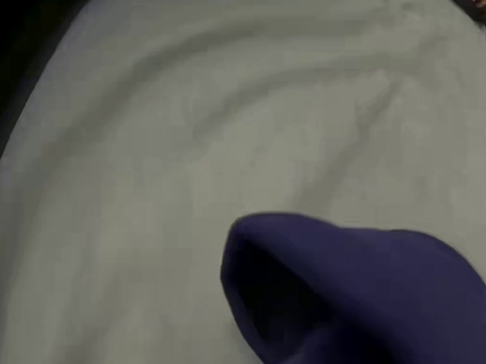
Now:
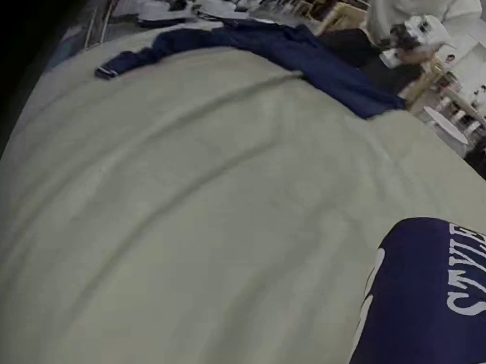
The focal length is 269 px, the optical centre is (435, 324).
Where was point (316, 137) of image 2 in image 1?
out of view
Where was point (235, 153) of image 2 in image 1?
out of view
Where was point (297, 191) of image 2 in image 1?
out of view
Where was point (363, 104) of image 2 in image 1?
out of view
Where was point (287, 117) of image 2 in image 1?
out of view
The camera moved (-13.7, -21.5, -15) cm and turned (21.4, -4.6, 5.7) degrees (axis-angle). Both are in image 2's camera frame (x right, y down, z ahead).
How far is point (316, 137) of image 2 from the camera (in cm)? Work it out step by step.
In image 1: out of view, so can't triangulate
Depth ≈ 30.9 cm
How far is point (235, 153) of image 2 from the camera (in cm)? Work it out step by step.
In image 1: out of view, so can't triangulate
Depth ≈ 20.3 cm
